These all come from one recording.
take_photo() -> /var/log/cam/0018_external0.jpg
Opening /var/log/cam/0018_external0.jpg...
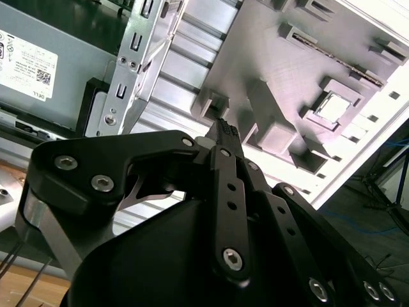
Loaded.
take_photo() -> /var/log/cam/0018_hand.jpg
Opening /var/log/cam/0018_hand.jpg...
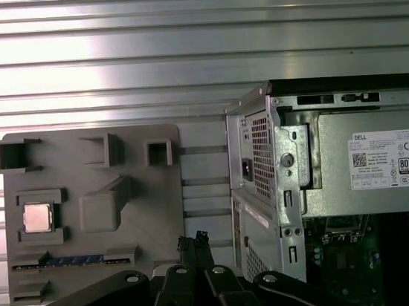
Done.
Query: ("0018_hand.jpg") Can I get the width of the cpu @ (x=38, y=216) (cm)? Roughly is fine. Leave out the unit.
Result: 4
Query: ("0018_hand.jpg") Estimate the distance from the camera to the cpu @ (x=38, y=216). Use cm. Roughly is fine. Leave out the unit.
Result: 35
